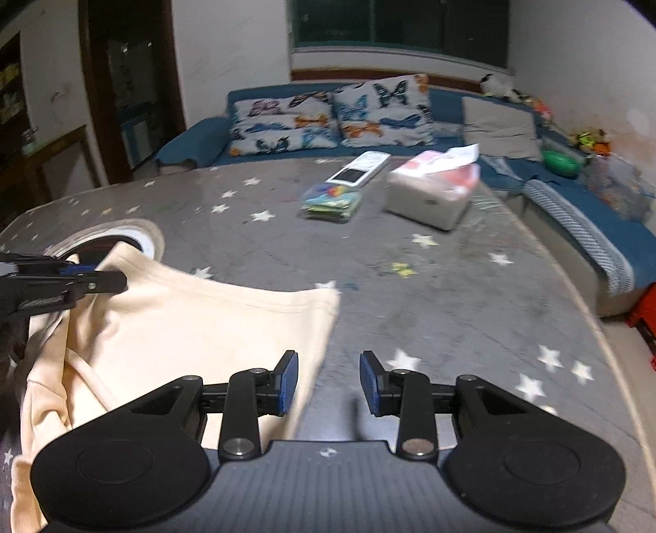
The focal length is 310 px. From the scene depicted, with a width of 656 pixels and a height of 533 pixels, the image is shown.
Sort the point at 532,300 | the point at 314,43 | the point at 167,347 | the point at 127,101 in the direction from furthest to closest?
the point at 127,101, the point at 314,43, the point at 532,300, the point at 167,347

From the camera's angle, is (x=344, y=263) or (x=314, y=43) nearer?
(x=344, y=263)

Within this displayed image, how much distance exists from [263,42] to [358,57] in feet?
2.651

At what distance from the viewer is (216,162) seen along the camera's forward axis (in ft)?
4.676

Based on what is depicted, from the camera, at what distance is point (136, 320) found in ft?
0.738

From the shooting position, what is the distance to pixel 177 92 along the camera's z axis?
5.352 ft

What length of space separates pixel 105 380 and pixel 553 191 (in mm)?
1741

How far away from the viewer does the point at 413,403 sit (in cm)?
7.4

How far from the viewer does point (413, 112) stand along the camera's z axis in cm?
161.7

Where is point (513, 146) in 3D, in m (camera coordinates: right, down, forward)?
(1.239, -0.909, 1.607)

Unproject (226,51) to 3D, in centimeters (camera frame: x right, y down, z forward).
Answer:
(-67.0, -153.1, 149.8)

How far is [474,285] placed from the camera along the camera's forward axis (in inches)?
10.27

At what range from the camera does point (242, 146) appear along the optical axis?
1530 millimetres

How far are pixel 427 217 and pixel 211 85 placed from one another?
2.043m

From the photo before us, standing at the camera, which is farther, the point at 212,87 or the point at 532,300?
the point at 212,87

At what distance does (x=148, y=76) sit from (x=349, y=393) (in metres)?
4.479

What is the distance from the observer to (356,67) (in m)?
1.942

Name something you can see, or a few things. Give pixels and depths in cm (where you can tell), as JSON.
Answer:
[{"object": "table", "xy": [451, 295], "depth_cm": 25.1}, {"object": "sofa", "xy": [197, 144], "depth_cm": 125.1}, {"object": "round stove", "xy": [125, 237]}, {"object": "garment", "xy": [176, 328], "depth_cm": 22.2}, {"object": "tissue box", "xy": [431, 197], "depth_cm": 31.5}, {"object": "remote", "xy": [361, 170], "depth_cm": 43.5}]
